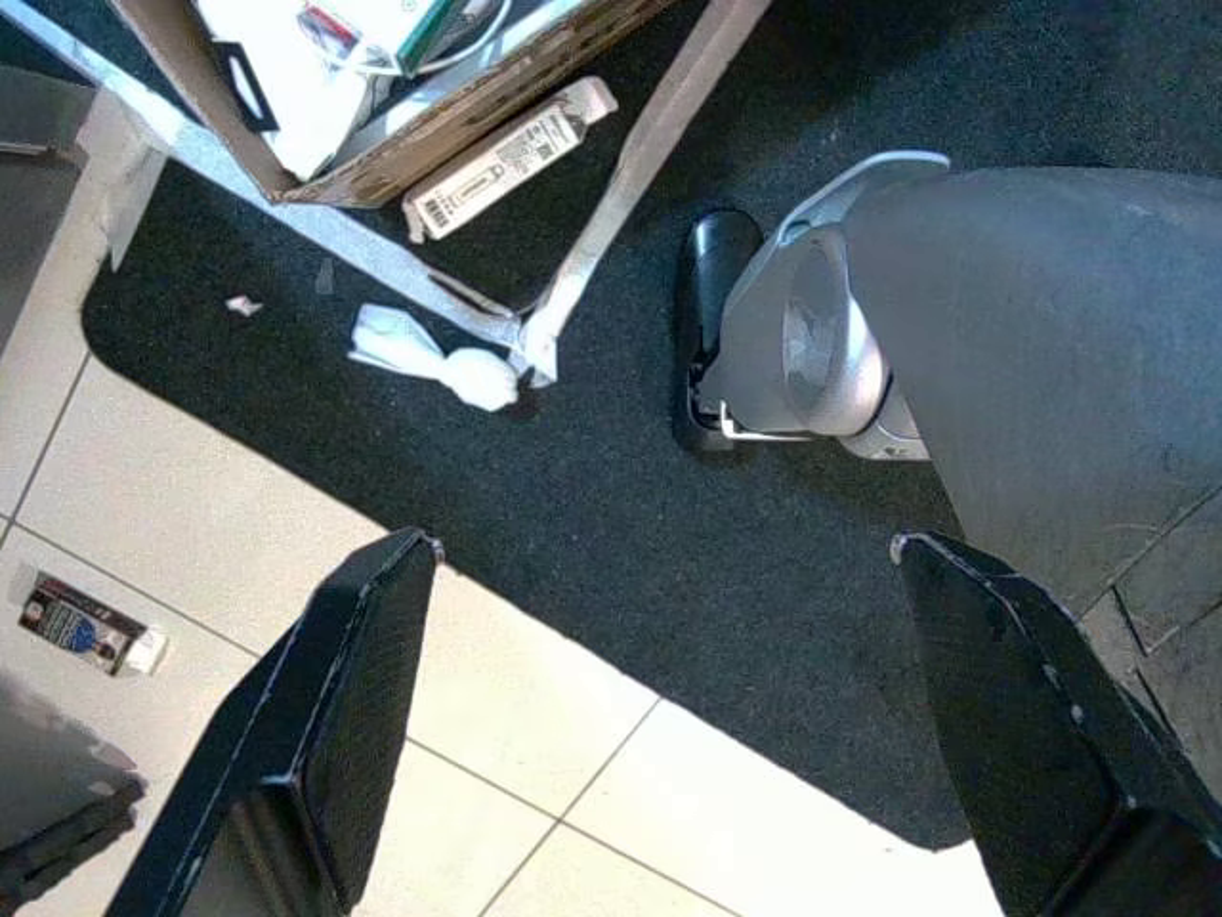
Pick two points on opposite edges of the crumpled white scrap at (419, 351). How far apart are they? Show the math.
Physical size ≈ 13.9 cm
Opposite edges: (355, 327), (515, 388)
Apparent size = sqrt((515 - 355)^2 + (388 - 327)^2) = 171 px
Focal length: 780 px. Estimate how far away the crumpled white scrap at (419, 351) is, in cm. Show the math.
Depth = focal length * physical size / apparent size = 780 * 13.9 / 171 = 63.4 cm
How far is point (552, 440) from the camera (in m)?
0.650
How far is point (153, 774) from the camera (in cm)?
76.1
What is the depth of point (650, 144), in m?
0.577
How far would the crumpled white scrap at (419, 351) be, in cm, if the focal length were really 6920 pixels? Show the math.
Depth = focal length * physical size / apparent size = 6920 * 13.9 / 171 = 562.5 cm
